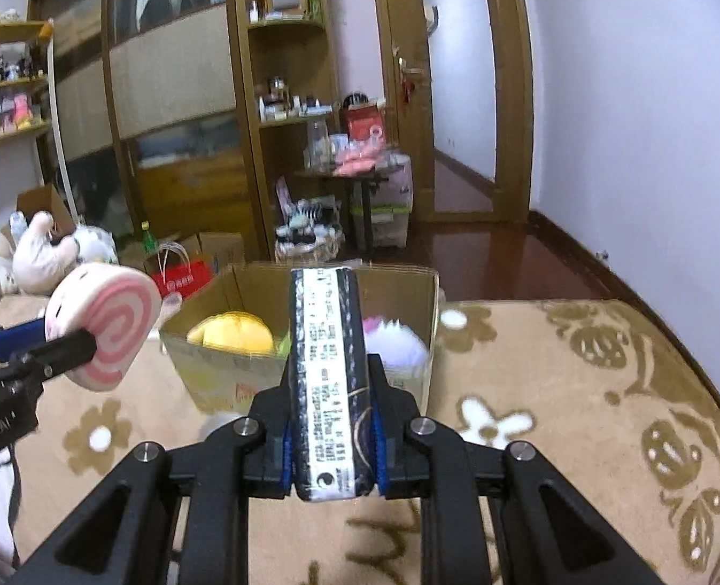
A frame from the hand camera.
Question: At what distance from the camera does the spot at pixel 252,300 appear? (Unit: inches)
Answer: 15.5

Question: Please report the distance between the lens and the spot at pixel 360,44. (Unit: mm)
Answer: 1423

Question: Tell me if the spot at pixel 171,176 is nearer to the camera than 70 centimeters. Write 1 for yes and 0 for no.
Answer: 0

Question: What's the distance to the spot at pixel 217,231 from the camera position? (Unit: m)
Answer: 1.424

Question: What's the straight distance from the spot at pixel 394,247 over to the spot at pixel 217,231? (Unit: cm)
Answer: 90.0

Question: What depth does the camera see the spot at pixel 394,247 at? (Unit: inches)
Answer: 67.9

